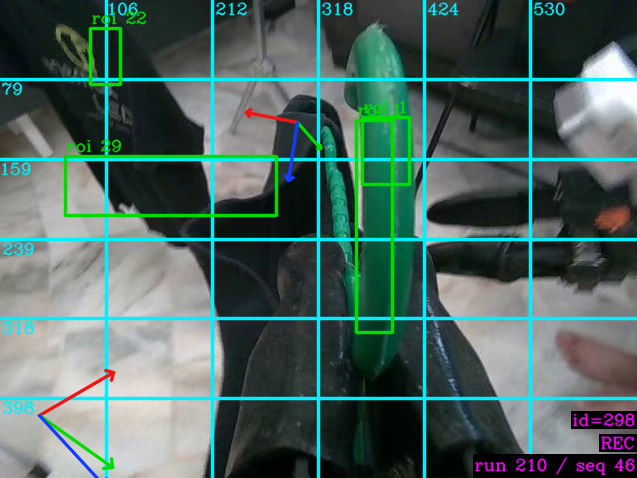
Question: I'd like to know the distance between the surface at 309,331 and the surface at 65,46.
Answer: 75 cm.

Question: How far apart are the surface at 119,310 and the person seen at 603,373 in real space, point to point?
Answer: 109 cm.

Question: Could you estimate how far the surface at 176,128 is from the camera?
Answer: 67 cm.

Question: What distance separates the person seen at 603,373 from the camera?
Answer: 82 cm.

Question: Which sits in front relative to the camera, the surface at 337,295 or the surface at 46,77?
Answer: The surface at 337,295.

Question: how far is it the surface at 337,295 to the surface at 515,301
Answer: 100 cm.

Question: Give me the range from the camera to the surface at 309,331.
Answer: 6 cm.

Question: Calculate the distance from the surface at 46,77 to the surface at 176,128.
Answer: 25 cm.

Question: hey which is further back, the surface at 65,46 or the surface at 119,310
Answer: The surface at 119,310.

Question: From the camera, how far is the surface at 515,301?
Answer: 94 cm.

